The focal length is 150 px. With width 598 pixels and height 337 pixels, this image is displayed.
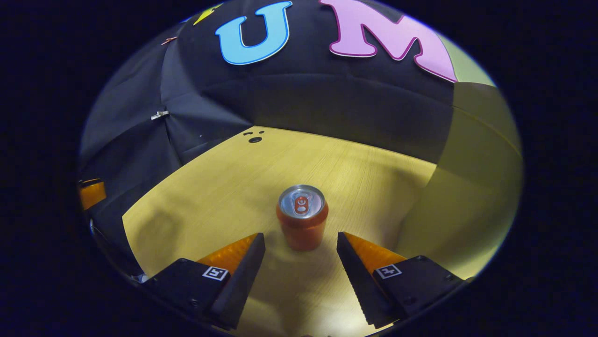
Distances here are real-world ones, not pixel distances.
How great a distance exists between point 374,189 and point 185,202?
0.46 m

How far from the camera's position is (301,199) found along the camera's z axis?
0.521 ft

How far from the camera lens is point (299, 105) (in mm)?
438

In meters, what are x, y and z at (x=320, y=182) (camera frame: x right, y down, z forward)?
(0.047, 0.023, 0.332)

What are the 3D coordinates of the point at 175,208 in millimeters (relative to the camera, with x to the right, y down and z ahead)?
(-317, 102, 276)

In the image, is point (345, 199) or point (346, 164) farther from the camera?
point (346, 164)

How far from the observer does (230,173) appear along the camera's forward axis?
1.262 feet

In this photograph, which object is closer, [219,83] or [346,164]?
[346,164]

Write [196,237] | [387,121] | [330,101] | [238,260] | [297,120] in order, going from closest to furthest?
[238,260]
[196,237]
[387,121]
[330,101]
[297,120]

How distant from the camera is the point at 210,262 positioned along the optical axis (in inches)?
3.04

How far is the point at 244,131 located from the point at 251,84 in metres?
0.27

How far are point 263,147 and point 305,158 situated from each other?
165 millimetres

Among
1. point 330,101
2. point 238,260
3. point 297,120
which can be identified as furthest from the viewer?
point 297,120

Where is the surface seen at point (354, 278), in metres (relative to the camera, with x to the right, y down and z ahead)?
(0.041, 0.089, 0.081)

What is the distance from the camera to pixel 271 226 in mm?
249

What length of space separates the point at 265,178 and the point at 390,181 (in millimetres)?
309

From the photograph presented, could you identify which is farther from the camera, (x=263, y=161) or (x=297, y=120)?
(x=297, y=120)

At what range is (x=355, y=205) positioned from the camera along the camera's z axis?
0.27 m

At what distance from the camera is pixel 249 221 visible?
0.26 metres

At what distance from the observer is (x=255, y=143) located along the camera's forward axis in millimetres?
521

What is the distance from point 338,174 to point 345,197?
0.08 metres

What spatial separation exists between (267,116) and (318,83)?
275 millimetres

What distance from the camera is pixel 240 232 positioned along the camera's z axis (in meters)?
0.24
